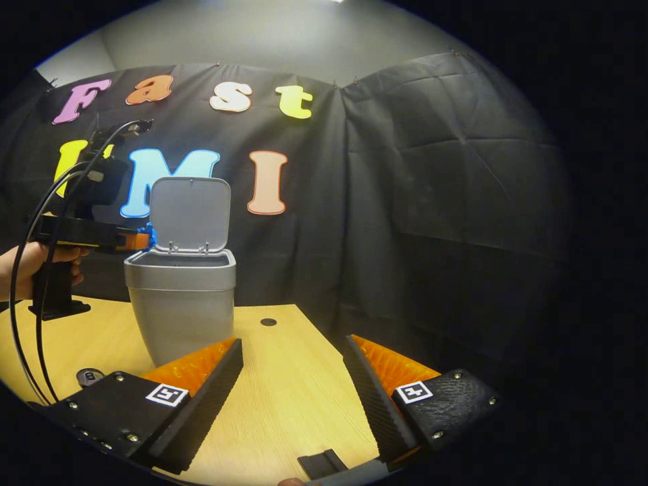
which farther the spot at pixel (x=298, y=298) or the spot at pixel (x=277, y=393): the spot at pixel (x=298, y=298)
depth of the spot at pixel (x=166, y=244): 41.4 cm
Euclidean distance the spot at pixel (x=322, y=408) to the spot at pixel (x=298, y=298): 63.3 cm
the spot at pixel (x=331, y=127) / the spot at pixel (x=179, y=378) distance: 114.9 cm
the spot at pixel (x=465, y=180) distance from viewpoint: 61.8 cm
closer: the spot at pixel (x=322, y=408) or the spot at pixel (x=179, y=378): the spot at pixel (x=179, y=378)
